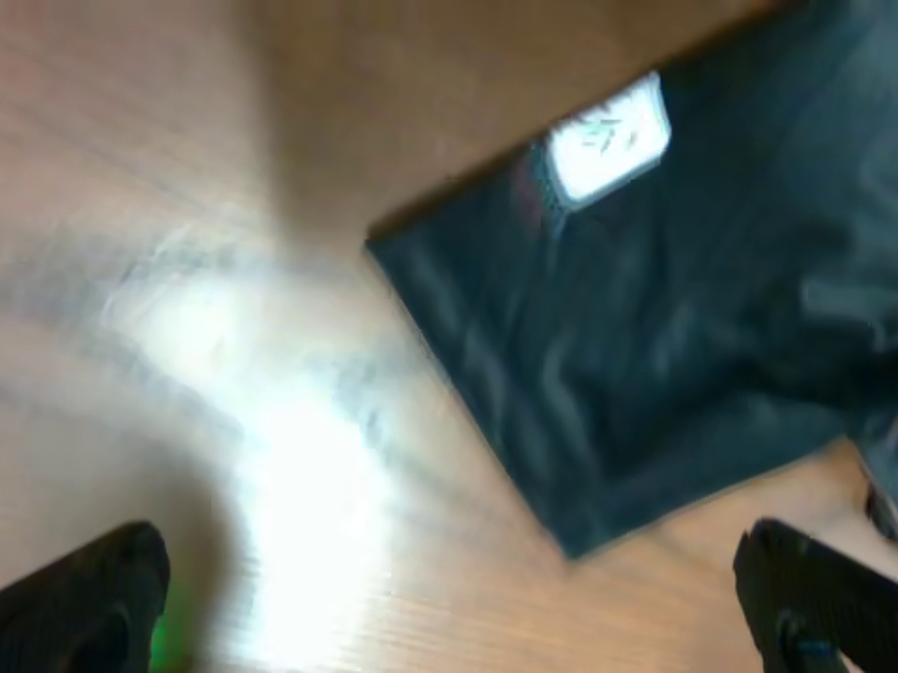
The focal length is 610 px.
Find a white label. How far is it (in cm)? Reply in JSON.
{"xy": [610, 139], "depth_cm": 18.6}
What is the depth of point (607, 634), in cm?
26.3
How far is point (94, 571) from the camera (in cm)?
7.7
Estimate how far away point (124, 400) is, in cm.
19.2
